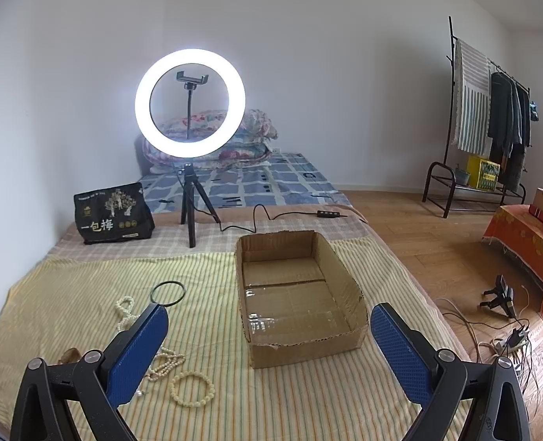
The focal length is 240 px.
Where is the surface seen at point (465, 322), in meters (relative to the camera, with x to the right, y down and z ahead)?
(0.772, 0.386, 0.662)

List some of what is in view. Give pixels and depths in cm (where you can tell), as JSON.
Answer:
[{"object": "orange-draped table", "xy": [537, 241]}, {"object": "small tripod", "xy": [500, 299]}, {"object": "empty cardboard box", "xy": [297, 295], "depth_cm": 40.8}, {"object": "bracelet", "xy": [192, 388]}]

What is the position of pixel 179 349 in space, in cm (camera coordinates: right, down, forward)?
(-13.6, 18.9, 30.1)

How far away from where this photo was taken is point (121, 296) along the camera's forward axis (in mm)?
391

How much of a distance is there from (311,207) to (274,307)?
1.471ft

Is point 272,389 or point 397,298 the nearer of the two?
point 272,389

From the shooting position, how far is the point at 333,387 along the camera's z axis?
0.820 feet

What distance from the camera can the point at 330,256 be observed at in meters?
0.435

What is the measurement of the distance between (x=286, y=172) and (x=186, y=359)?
1091mm

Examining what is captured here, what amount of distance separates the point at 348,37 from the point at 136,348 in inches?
80.97

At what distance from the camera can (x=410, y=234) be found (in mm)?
1299

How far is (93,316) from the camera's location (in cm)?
33.1

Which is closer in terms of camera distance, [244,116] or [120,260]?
[120,260]

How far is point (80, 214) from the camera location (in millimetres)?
526

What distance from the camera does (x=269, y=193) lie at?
0.941 meters

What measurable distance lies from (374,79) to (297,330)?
192.3 centimetres

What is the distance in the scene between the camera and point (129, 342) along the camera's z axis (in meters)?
0.068

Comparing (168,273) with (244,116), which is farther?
(244,116)
